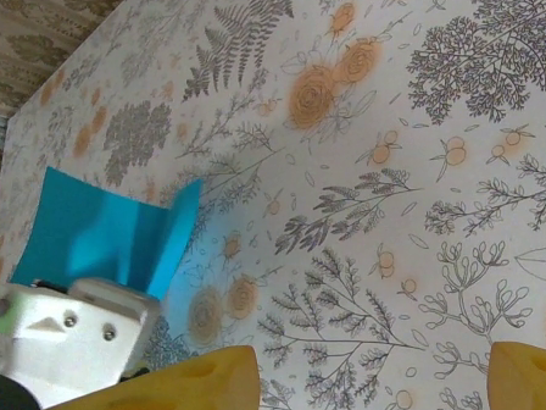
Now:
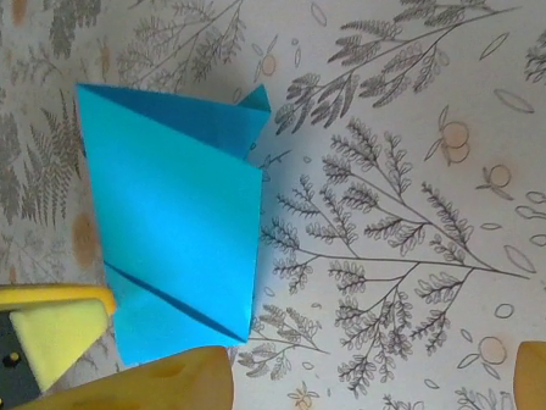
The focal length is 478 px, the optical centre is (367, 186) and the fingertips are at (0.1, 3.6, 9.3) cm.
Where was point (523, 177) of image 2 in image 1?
[422, 286]
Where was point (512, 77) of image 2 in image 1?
[417, 227]
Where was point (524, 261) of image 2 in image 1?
[422, 339]
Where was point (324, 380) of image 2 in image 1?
out of view
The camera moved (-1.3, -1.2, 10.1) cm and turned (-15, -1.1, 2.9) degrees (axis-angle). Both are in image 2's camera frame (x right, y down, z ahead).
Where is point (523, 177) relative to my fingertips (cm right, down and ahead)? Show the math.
In image 1: (422, 286)
Lens distortion: small
Corrected for the turn = (422, 286) rotated by (15, 1.1, -2.9) degrees = (432, 156)
Disparity in x = 432 - 523 = -91 px
Pixels from centre = 432 - 367 = 65 px
Depth = (focal length * move right - pixels from centre * move ahead) / disparity = (478 * (-1.3) - 65 * 10.1) / (-91) = (-621.4 - 656.5) / (-91) = -1277.9 / (-91) = 14.0 cm
Right of the camera = (x - centre x) * depth / focal length = (523 - 367) * 14.0 / 478 = 4.6 cm
Down from the camera = (y - centre y) * depth / focal length = (177 - 186) * 14.0 / 478 = -0.3 cm
From the fingertips = (right, down, depth) - fingertips = (4.6, -0.3, 14.0) - (0.1, 3.6, 9.3) = (4.5, -3.9, 4.7) cm
Between the fingers? no
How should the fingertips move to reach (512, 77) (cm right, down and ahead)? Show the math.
In image 1: (417, 227)
Lens distortion: small
Corrected for the turn = (417, 227) rotated by (15, 1.1, -2.9) degrees = (426, 98)
Disparity in x = 426 - 512 = -86 px
Pixels from centre = 426 - 367 = 59 px
Depth = (focal length * move right - pixels from centre * move ahead) / disparity = (478 * (-1.3) - 59 * 10.1) / (-86) = (-621.4 - 595.9) / (-86) = -1217.3 / (-86) = 14.2 cm
Right of the camera = (x - centre x) * depth / focal length = (512 - 367) * 14.2 / 478 = 4.3 cm
Down from the camera = (y - centre y) * depth / focal length = (77 - 186) * 14.2 / 478 = -3.2 cm
From the fingertips = (right, down, depth) - fingertips = (4.3, -3.2, 14.2) - (0.1, 3.6, 9.3) = (4.2, -6.8, 4.9) cm
Between the fingers? no
